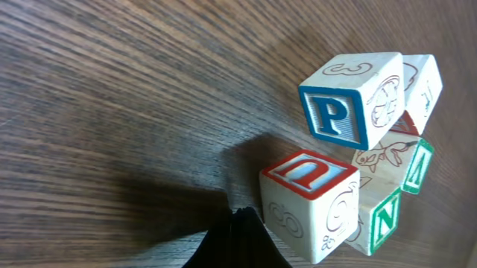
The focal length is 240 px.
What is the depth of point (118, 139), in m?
0.070
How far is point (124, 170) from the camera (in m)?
0.073
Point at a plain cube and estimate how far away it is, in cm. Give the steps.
Position in the image: (422, 82)
Endpoints: (412, 134), (425, 55)
Size in pixels = sqrt((425 - 412)^2 + (134 - 55)^2) = 80 px
Real size: about 3.9 cm
Distance = focal length * real size / size in pixels = 240 * 3.9 / 80 = 11.7 cm
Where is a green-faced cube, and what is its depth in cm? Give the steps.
Position in the image: (380, 190)
Endpoints: (366, 254), (384, 178)
Size in pixels = sqrt((384 - 366)^2 + (254 - 178)^2) = 78 px
Real size: about 4.0 cm
Distance = focal length * real size / size in pixels = 240 * 4.0 / 78 = 12.3 cm
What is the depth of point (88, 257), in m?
0.072
